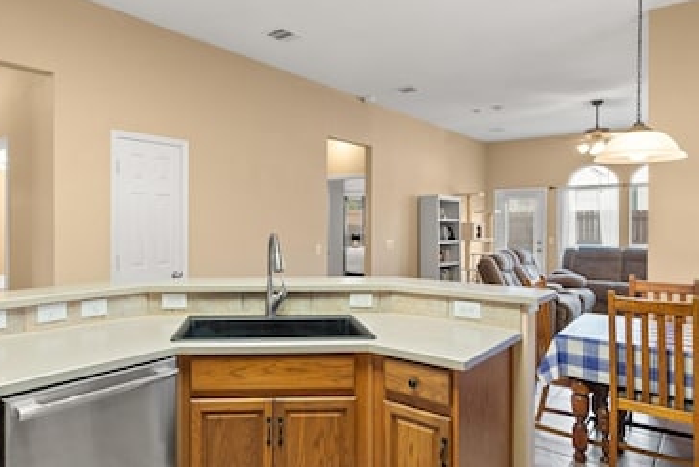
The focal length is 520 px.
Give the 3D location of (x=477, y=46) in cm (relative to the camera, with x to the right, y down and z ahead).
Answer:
(108, -166, 474)

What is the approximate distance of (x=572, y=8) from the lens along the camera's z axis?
3.98 m

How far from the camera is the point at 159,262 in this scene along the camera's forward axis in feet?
13.1

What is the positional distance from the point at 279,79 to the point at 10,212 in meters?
2.80

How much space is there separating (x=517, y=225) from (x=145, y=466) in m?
9.17

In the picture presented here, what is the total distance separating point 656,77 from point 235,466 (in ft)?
13.2

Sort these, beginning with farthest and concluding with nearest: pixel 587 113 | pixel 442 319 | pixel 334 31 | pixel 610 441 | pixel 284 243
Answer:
pixel 587 113 > pixel 284 243 > pixel 334 31 > pixel 610 441 > pixel 442 319

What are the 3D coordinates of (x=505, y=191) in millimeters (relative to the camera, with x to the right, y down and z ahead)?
(2779, -798, 10039)

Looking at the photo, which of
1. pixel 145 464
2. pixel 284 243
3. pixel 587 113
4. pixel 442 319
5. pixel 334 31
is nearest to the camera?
pixel 145 464

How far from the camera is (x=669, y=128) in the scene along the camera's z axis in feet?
13.5

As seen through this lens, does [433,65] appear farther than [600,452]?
Yes

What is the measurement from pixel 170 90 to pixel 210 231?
48.8 inches

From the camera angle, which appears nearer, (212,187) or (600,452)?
(600,452)

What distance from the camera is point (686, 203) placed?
161 inches

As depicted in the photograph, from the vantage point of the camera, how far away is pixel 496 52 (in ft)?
16.1

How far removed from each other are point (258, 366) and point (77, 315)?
2.94ft

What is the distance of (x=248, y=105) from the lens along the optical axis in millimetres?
4792

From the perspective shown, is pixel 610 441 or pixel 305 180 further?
pixel 305 180

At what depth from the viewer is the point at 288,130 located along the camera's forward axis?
530cm

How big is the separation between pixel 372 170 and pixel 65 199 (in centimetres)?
416

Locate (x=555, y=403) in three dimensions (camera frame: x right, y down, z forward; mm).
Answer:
(1443, 1220, 4035)

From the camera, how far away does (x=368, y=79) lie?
5660 mm

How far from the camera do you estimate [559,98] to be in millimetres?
6748
